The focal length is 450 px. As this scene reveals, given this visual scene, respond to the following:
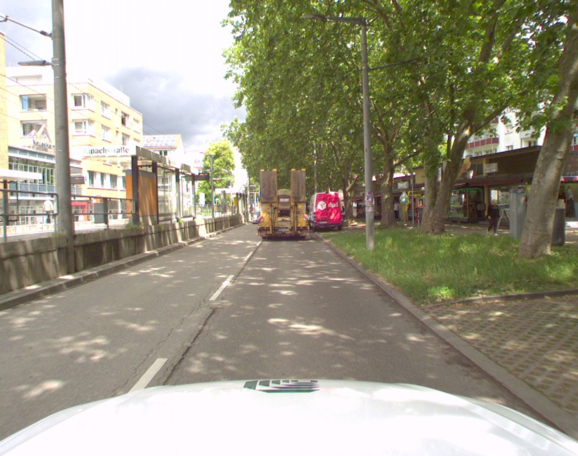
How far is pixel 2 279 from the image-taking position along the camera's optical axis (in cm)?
746

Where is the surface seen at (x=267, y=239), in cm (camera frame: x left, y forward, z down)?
(118, 2372, 57)

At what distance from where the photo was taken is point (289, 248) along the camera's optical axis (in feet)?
60.2

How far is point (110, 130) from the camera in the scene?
53.7m

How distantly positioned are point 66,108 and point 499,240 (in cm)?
1171

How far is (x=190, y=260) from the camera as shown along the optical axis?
46.2ft

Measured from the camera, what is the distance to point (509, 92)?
9203 millimetres

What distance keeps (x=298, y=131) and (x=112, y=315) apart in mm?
27265

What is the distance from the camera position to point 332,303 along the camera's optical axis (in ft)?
24.7

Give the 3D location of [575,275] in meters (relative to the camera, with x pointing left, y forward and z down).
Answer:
(-4.75, 7.75, 0.77)

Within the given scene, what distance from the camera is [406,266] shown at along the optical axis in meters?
9.67

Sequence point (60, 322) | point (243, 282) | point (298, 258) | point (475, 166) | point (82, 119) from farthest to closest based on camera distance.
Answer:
1. point (82, 119)
2. point (475, 166)
3. point (298, 258)
4. point (243, 282)
5. point (60, 322)

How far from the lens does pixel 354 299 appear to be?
7853 millimetres

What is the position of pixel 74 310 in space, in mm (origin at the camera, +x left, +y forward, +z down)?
(3331, 6979, 1255)

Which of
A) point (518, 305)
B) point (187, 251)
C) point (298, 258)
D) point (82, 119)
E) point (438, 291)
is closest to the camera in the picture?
point (518, 305)

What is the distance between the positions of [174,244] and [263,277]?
30.4 ft

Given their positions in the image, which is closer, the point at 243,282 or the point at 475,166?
the point at 243,282

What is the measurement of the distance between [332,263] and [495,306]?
6.55 meters

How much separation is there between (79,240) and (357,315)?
22.7ft

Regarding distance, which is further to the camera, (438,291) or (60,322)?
(438,291)

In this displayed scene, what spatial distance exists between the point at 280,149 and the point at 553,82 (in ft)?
89.0

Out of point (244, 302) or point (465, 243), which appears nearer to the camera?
point (244, 302)

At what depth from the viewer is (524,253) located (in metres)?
9.28
